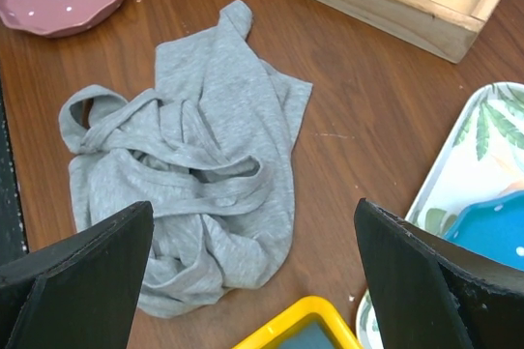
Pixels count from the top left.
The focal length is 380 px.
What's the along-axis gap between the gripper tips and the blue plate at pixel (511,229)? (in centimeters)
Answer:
8.4
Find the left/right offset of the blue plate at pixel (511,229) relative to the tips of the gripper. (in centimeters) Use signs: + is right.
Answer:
+22.5
